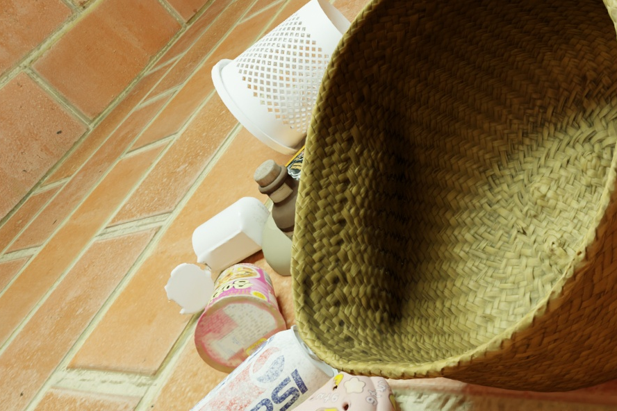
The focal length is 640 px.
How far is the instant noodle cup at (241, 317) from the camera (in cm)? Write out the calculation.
Opposite edges: (195, 346), (273, 286)
Real size ≈ 11.3 cm
Size in pixels = √((273 − 195)² + (346 − 286)²) = 98 px
Distance = focal length × real size / size in pixels = 640 × 11.3 / 98 = 73.8 cm
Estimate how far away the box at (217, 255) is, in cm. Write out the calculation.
Opposite edges: (262, 202), (168, 298)
Real size ≈ 18.8 cm
Size in pixels = √((262 − 168)² + (298 − 202)²) = 134 px
Distance = focal length × real size / size in pixels = 640 × 18.8 / 134 = 89.8 cm
